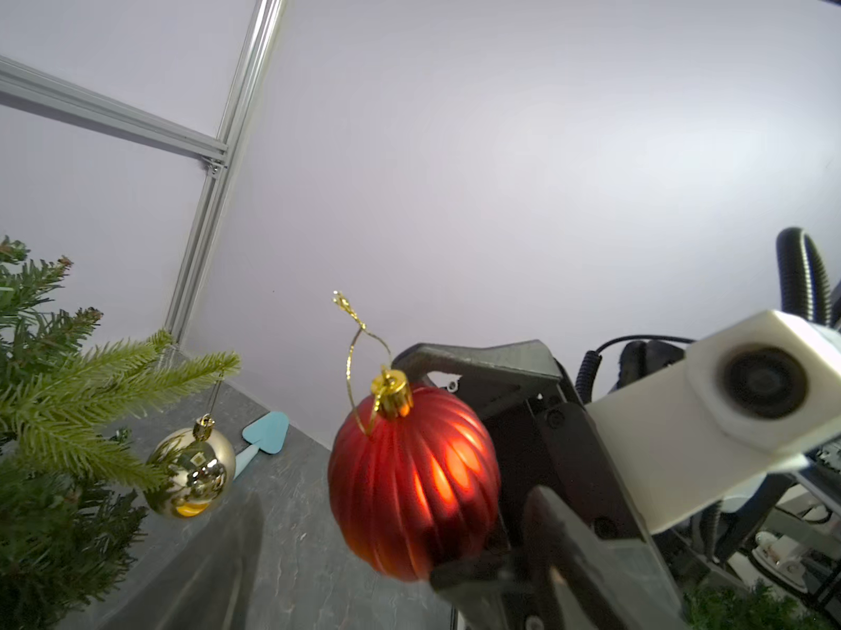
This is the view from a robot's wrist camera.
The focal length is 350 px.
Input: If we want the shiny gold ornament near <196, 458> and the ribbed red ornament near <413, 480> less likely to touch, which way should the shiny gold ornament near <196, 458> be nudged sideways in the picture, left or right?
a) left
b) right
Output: a
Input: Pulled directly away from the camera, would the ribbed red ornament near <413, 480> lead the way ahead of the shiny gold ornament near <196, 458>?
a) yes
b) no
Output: b
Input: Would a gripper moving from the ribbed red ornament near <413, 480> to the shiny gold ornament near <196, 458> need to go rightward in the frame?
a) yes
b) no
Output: b
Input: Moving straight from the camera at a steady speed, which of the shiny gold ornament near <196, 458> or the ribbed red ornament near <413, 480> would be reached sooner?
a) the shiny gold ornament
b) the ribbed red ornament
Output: b
